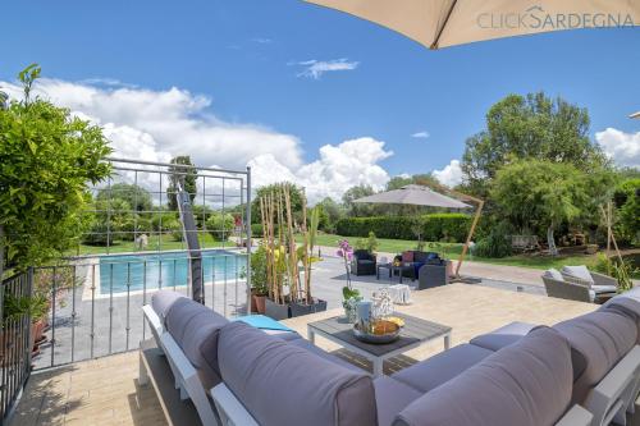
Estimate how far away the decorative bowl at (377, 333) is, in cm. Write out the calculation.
Edges: (352, 332), (400, 332)
Actual size ≈ 36.6 cm
Apparent size = 400 - 352 = 48 px
Focal length ≈ 340 px
Depth = focal length · actual size / apparent size = 340 · 36.6 / 48 = 259.2 cm
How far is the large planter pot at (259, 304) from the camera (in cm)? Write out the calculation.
Edges: (258, 294), (258, 313)
Actual size ≈ 28.9 cm
Apparent size = 313 - 294 = 19 px
Depth = focal length · actual size / apparent size = 340 · 28.9 / 19 = 517.2 cm
